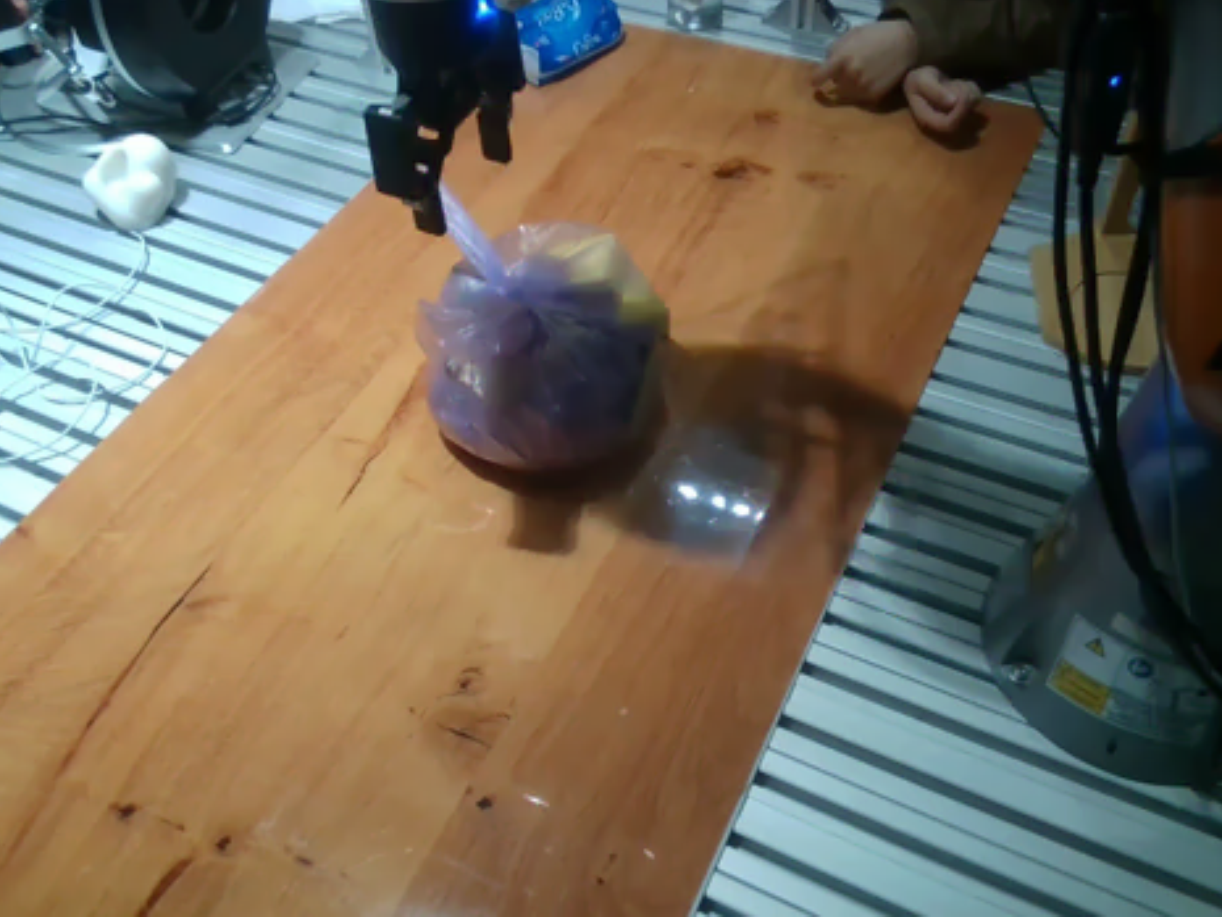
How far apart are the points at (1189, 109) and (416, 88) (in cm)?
44.1
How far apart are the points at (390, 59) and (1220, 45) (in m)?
0.462
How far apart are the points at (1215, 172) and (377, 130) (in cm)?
46.7
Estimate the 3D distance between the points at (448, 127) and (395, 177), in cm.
4.6
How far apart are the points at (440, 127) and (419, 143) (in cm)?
1.9
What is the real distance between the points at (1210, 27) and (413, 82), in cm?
44.6
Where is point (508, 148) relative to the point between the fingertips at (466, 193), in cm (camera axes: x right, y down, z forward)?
2.8, -3.3, 0.8
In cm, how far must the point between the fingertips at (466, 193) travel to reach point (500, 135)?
4.7
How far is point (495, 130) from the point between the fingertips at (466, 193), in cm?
4.8
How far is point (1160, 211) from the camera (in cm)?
51.4
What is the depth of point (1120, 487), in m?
0.686
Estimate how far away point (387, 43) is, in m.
0.724
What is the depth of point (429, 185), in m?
0.774
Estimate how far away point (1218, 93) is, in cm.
47.9
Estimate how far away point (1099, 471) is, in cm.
70.0
